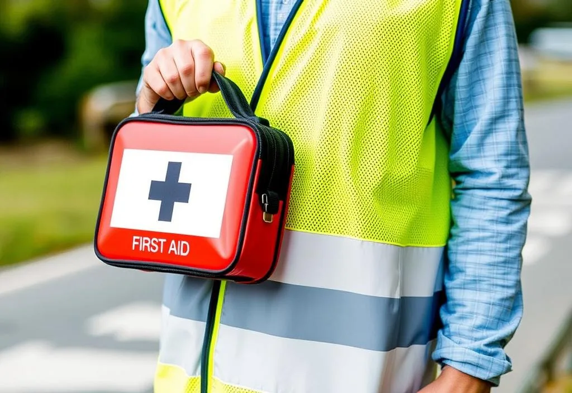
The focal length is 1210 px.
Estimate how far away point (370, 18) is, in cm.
141.3
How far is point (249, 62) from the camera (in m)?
1.458
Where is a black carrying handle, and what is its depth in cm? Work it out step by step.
Position in the image: (228, 96)
Edges: (158, 101), (267, 121)
Size in pixels = sqrt((267 - 158)^2 + (121 - 101)^2) = 111 px
True size: about 13.0 cm
Depth = focal length * true size / size in pixels = 1210 * 13.0 / 111 = 141.7 cm
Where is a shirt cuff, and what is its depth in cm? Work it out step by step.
Position in the image: (471, 360)
Edges: (435, 348), (508, 372)
Size in pixels = sqrt((508 - 435)^2 + (372 - 348)^2) = 77 px
True size: about 9.1 cm
Depth = focal length * true size / size in pixels = 1210 * 9.1 / 77 = 143.0 cm
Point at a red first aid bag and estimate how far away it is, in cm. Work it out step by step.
Position in the image: (195, 192)
Edges: (96, 224), (293, 164)
Size in pixels = sqrt((293 - 96)^2 + (224 - 164)^2) = 206 px
True size: about 23.9 cm
Depth = focal length * true size / size in pixels = 1210 * 23.9 / 206 = 140.4 cm
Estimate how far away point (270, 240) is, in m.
1.391
